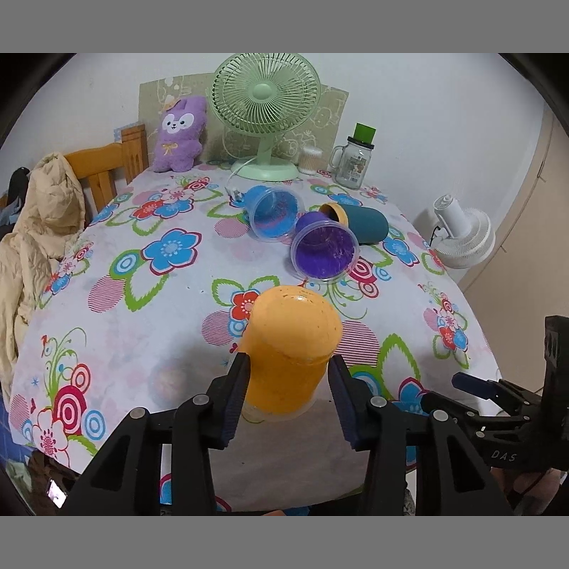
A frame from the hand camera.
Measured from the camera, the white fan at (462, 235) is 23 in away.
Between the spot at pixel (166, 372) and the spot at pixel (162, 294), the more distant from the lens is the spot at pixel (162, 294).
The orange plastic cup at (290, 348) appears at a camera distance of 4 in.
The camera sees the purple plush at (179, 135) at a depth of 15 in.
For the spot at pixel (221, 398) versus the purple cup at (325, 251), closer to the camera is the spot at pixel (221, 398).
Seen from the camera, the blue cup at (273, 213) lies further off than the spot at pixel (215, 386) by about 10 in.
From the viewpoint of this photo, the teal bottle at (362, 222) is 12 in away.
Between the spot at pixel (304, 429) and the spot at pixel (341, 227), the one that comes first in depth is the spot at pixel (304, 429).
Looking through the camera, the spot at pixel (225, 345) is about 8 in away.
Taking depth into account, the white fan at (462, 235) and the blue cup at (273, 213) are 28 in apart.
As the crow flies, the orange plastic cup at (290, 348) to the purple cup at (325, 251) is 8 in.
